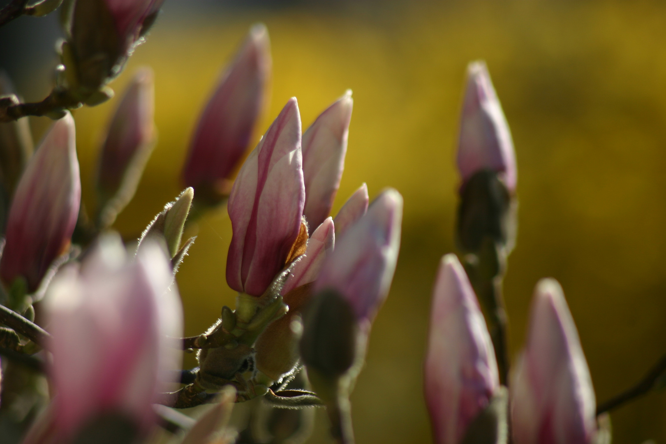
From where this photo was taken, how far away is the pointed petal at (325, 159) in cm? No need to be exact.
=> ~33 cm
